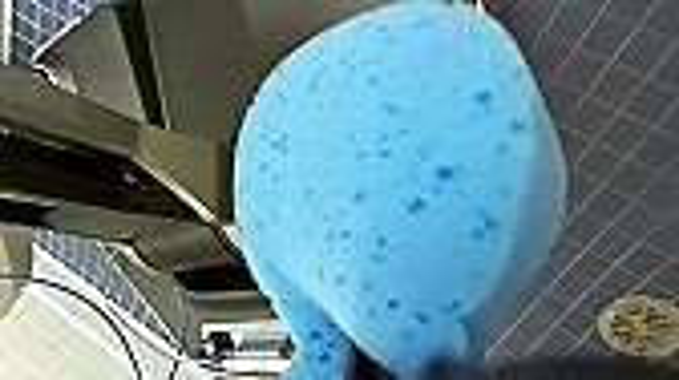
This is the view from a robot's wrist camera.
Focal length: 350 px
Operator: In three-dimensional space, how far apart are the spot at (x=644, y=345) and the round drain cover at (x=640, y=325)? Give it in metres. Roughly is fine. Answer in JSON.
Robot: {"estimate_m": 0.04}
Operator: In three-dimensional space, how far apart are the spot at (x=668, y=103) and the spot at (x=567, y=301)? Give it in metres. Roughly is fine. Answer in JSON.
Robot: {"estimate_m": 0.36}
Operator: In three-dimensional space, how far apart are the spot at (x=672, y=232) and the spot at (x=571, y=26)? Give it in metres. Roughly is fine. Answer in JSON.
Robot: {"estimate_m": 0.37}
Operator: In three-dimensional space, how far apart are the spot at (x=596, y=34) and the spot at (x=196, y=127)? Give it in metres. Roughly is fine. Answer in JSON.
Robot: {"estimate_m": 0.58}
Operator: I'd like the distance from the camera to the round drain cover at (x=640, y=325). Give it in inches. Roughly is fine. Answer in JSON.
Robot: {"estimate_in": 24}
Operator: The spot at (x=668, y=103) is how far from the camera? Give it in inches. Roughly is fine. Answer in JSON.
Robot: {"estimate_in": 20}
